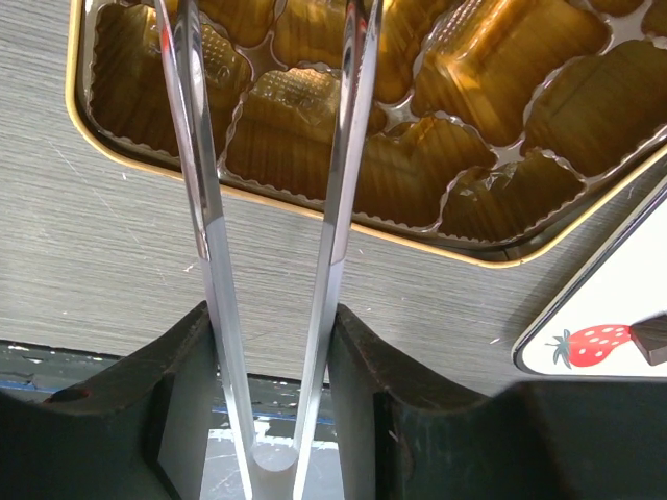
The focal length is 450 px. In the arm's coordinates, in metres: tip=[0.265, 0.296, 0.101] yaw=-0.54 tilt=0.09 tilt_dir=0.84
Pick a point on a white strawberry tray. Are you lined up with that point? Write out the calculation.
White strawberry tray: pixel (658, 268)
Where the gripper would land: (269, 161)
Offset right in the image ≈ 0.239 m
Offset up in the image ≈ -0.081 m
Image right, in the arm's axes = (cos(yaw), sin(yaw)) = (cos(-0.54), sin(-0.54)) = (0.858, -0.514)
Image up, in the arm's axes = (-sin(yaw), cos(yaw)) = (0.514, 0.858)
Move = offset right × image right + offset up × image up = 0.239 × (0.858, -0.514) + (-0.081) × (0.514, 0.858) = (0.163, -0.192) m
Target = tip + move = (0.265, 0.296) + (0.163, -0.192) = (0.428, 0.104) m
Length of the move = √(0.163² + (-0.192)²) = 0.252 m
Lined up (within 0.02 m)? 0.252 ≥ 0.02, so no
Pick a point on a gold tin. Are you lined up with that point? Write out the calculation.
Gold tin: pixel (541, 94)
Where the gripper would land: (269, 161)
Offset right in the image ≈ 0.087 m
Offset up in the image ≈ 0.055 m
Image right, in the arm's axes = (cos(yaw), sin(yaw)) = (cos(-0.54), sin(-0.54)) = (0.858, -0.514)
Image up, in the arm's axes = (-sin(yaw), cos(yaw)) = (0.514, 0.858)
Move = offset right × image right + offset up × image up = 0.087 × (0.858, -0.514) + 0.055 × (0.514, 0.858) = (0.103, 0.002) m
Target = tip + move = (0.265, 0.296) + (0.103, 0.002) = (0.368, 0.298) m
Length of the move = √(0.103² + 0.002²) = 0.103 m
Lined up (within 0.02 m)? 0.103 ≥ 0.02, so no
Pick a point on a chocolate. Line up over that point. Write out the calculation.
Chocolate: pixel (661, 343)
Where the gripper would land: (269, 161)
Offset right in the image ≈ 0.264 m
Offset up in the image ≈ -0.138 m
Image right, in the arm's axes = (cos(yaw), sin(yaw)) = (cos(-0.54), sin(-0.54)) = (0.858, -0.514)
Image up, in the arm's axes = (-sin(yaw), cos(yaw)) = (0.514, 0.858)
Move = offset right × image right + offset up × image up = 0.264 × (0.858, -0.514) + (-0.138) × (0.514, 0.858) = (0.156, -0.254) m
Target = tip + move = (0.265, 0.296) + (0.156, -0.254) = (0.421, 0.042) m
Length of the move = √(0.156² + (-0.254)²) = 0.298 m
Already lined up (within 0.02 m)? 0.298 ≥ 0.02, so no
